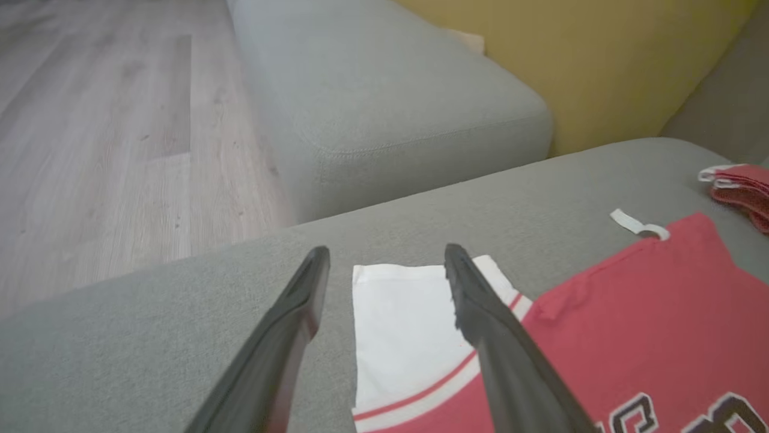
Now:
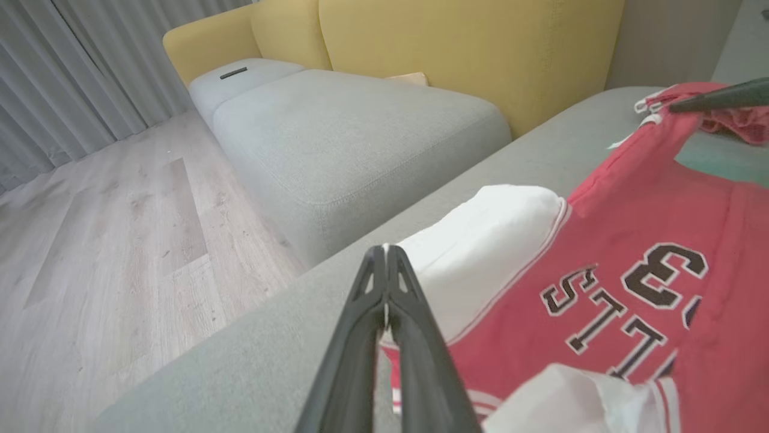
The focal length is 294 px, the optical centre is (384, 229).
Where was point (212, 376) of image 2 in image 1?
[146, 322]
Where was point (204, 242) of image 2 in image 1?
[189, 138]
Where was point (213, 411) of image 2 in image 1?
[136, 367]
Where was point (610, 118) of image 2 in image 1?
[667, 173]
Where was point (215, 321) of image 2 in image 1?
[178, 228]
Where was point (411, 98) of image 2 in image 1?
[462, 63]
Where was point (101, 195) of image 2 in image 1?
[92, 47]
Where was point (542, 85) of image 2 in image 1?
[605, 104]
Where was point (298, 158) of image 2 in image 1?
[318, 87]
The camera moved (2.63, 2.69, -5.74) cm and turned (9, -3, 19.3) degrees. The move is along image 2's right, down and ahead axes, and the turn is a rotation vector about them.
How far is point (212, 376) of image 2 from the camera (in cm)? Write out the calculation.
Match in image 1: (146, 322)
Lens distortion: small
Corrected for the turn = (146, 322) rotated by (-9, 3, -19.3) degrees = (205, 447)
Disparity in y = 447 - 376 = 71 px
Pixels from centre = 447 - 229 = 218 px
Depth = (focal length · move down - pixels from centre · move ahead) / disparity = (294 · 2.69 - 218 · (-5.74)) / 71 = (790.86 - (-1251.32)) / 71 = 2042.18 / 71 = 28.8 cm
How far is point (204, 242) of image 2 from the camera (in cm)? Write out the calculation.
Match in image 1: (189, 138)
Lens distortion: small
Corrected for the turn = (189, 138) rotated by (-9, 3, -19.3) degrees = (203, 251)
Disparity in y = 251 - 242 = 9 px, too small to triangulate
Depth ≈ 113.3 cm
